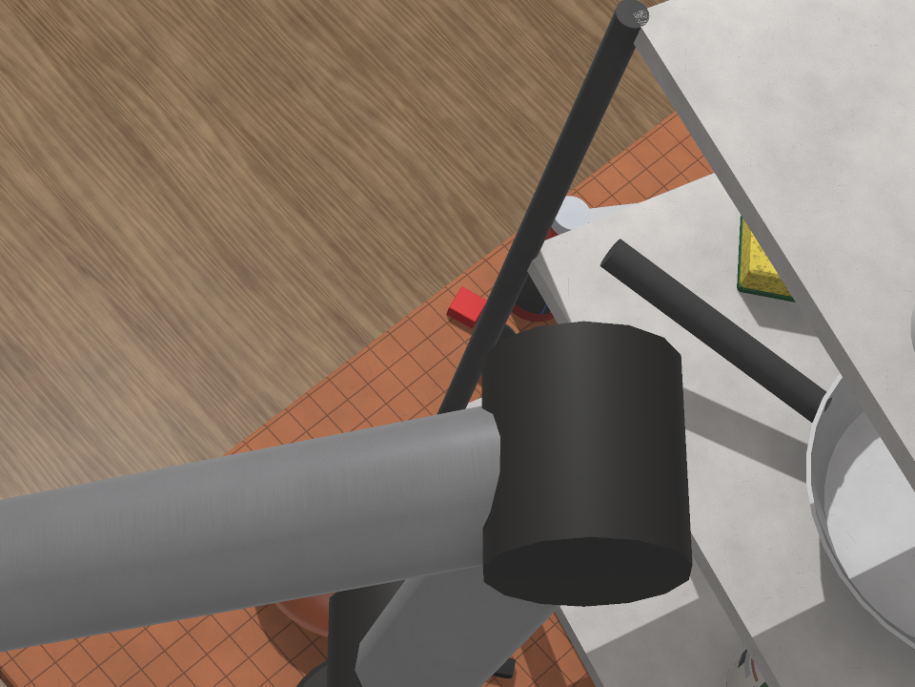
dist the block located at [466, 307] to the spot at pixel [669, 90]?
~0.56 m
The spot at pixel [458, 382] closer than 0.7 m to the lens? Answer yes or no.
No
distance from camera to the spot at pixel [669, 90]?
~1.08 m
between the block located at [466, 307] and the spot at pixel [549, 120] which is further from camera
The spot at pixel [549, 120]
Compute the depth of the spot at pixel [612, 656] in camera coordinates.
~1.51 m
